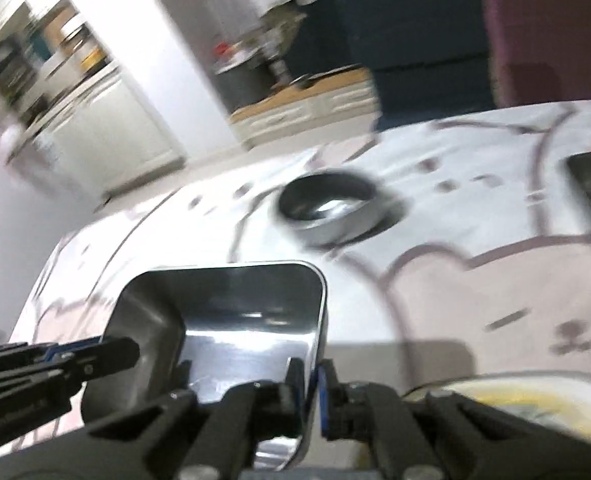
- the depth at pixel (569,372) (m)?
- 0.212 m
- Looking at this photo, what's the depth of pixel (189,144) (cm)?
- 234.5 cm
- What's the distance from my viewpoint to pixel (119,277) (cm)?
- 54.5 cm
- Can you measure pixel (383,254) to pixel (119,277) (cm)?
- 40.7 cm
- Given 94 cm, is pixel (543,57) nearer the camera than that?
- no
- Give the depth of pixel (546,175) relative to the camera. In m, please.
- 0.339 m
